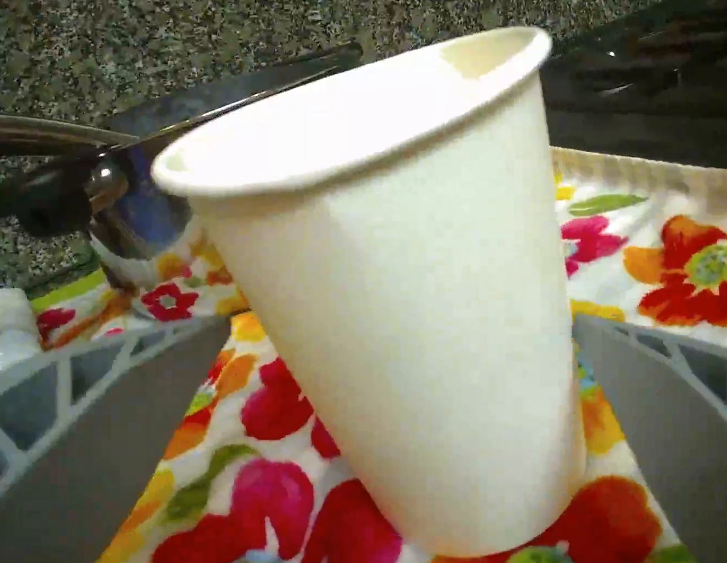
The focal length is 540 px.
straight-line distance the surface at (720, 171) to the surface at (373, 211): 204 mm.
closer to viewer the surface at (619, 527) vs the surface at (160, 256): The surface at (619, 527).
the surface at (373, 211) depth: 75 mm.
front-most of the surface at (365, 204), the surface at (720, 171): The surface at (365, 204).
the surface at (448, 392) z-depth: 98 mm.
the surface at (638, 520) camera distance: 122 mm.
